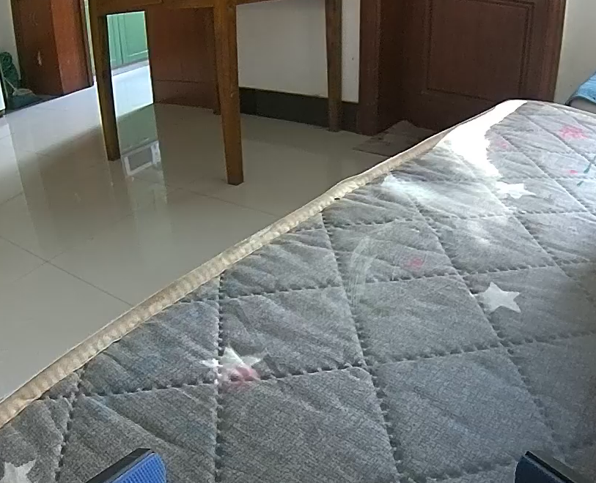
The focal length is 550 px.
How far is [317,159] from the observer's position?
2.380 metres

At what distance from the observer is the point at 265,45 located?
272.7 cm

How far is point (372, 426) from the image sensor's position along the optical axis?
0.634 feet

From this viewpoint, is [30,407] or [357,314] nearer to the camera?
[30,407]

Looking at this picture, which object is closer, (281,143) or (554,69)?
(554,69)

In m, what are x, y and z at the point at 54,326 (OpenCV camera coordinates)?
(-0.700, 0.221, 1.452)

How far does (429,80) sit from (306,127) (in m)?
0.657

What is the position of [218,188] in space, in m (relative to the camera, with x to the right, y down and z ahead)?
(-0.315, -0.216, 2.177)

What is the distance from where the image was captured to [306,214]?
35.4cm

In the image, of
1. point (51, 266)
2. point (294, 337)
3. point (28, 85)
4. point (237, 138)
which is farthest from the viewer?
point (28, 85)

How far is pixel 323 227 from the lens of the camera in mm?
335

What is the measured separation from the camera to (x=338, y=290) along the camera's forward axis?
274 millimetres

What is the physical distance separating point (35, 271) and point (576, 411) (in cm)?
183.6

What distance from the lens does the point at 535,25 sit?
2.053m

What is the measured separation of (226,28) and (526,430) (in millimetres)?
1866

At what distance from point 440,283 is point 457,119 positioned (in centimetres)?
242.4

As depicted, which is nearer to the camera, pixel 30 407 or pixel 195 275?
pixel 30 407

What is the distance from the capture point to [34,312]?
152.0 centimetres

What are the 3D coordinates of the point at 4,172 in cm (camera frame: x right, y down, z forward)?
(-155.8, -41.9, 262.4)

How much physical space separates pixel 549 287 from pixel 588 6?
2000 mm

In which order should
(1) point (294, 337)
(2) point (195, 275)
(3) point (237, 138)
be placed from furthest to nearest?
(3) point (237, 138), (2) point (195, 275), (1) point (294, 337)

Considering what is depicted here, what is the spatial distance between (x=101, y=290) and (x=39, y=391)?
57.31 inches

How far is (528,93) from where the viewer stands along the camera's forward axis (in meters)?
2.213
